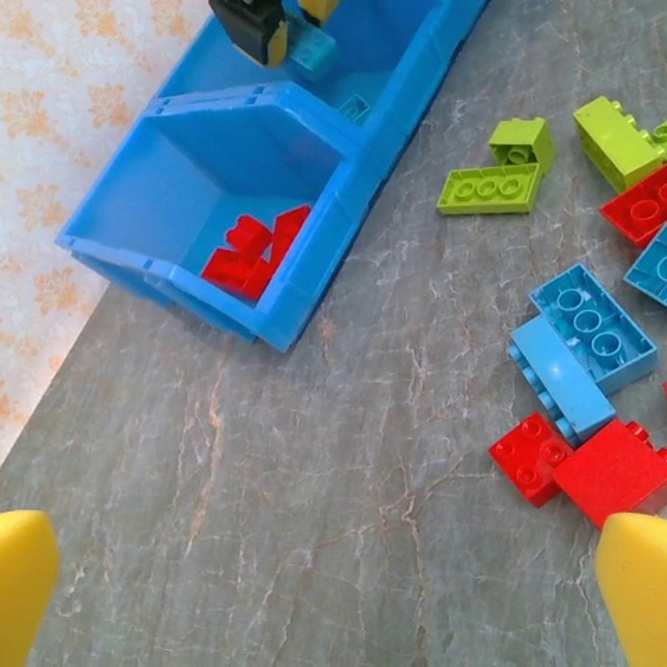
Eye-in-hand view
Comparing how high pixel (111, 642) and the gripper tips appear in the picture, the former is lower.
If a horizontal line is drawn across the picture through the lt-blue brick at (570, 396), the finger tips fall below it.
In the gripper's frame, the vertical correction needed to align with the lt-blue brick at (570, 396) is 64 millimetres down.
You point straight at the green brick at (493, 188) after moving 111 millimetres to the right and 2 millimetres up.
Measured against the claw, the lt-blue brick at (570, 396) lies right.
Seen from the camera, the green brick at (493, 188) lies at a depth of 361 millimetres.
